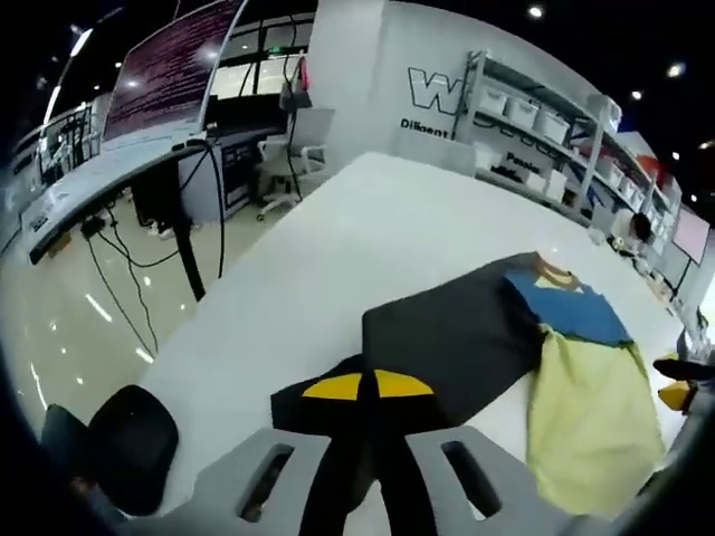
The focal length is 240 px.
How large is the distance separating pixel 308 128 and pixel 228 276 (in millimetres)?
2038

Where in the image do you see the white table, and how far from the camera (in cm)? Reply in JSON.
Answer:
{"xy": [335, 246], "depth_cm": 29.9}

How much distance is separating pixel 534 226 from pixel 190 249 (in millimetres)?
917

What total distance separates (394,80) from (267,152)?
1.54 meters

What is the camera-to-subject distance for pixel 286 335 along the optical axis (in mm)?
179

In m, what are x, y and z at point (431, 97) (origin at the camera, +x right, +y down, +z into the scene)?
(0.746, -1.832, 2.002)

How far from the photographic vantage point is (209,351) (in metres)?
0.15

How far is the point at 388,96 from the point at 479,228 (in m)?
2.38

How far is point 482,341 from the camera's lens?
0.619ft

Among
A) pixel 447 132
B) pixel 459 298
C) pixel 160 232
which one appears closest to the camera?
pixel 459 298

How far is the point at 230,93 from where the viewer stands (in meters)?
2.42

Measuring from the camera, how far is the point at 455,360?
0.17 metres

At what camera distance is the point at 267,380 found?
14.4 cm

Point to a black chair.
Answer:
[129, 447]

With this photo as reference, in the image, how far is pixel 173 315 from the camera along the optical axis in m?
1.00

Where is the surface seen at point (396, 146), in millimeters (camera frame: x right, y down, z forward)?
(158, -570, 1013)

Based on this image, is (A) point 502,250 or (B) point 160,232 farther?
(B) point 160,232

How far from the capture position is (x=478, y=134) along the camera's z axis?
2.12 m

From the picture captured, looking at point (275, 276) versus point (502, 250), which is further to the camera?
point (502, 250)
